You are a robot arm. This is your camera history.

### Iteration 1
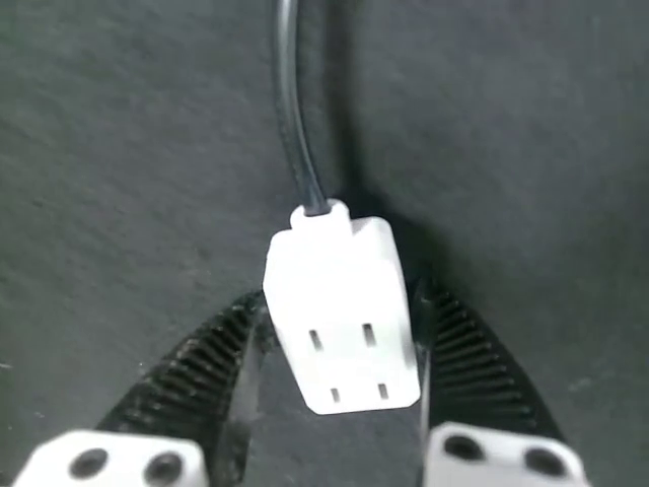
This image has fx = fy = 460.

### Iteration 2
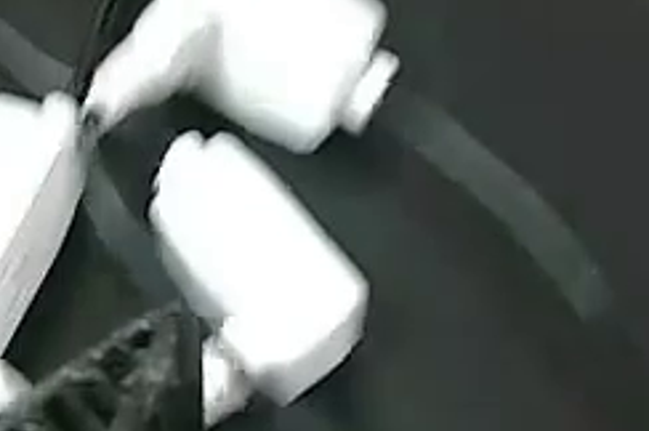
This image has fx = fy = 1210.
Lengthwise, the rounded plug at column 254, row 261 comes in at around 0.057 m.
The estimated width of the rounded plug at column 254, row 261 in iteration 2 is 0.032 m.
